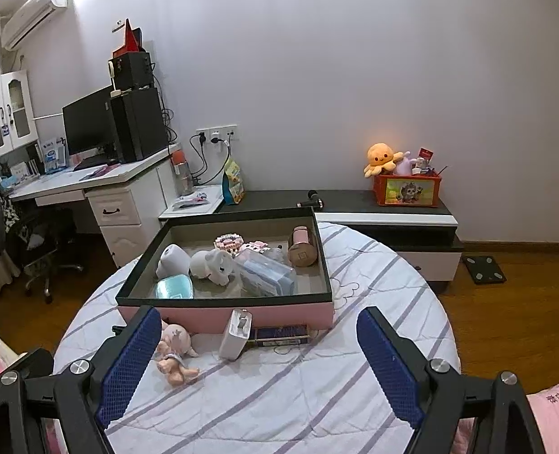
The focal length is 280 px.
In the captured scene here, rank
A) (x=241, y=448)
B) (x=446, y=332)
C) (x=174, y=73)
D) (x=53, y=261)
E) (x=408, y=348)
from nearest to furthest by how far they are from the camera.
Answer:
(x=408, y=348) → (x=241, y=448) → (x=446, y=332) → (x=174, y=73) → (x=53, y=261)

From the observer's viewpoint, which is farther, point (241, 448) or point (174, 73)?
point (174, 73)

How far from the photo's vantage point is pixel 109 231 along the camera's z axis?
1237mm

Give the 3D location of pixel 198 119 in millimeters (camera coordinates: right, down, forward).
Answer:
(-451, -616, 1450)

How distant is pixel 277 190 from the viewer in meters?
1.563

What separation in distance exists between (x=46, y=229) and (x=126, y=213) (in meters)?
0.853

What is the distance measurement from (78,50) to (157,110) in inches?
37.40

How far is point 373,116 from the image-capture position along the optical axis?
4.279 feet

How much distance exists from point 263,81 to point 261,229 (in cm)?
109.6

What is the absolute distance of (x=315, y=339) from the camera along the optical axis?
311 mm

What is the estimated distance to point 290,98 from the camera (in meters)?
1.331

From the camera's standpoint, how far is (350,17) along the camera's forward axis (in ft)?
3.507

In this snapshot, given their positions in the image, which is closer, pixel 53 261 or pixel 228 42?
pixel 228 42

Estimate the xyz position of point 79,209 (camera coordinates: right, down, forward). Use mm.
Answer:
(-1684, -165, 1910)

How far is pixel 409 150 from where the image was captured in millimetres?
1350

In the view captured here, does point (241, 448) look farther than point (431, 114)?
No

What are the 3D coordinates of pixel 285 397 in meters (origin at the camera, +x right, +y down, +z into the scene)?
(0.009, 0.173, 0.246)

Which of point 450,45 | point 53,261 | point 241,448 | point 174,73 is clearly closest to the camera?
point 241,448

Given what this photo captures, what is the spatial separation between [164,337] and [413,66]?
1.518m

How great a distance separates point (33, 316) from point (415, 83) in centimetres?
268.6

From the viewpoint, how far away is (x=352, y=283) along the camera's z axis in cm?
39.3

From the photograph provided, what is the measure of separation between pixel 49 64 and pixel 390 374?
2.567m

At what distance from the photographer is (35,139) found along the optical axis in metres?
1.628
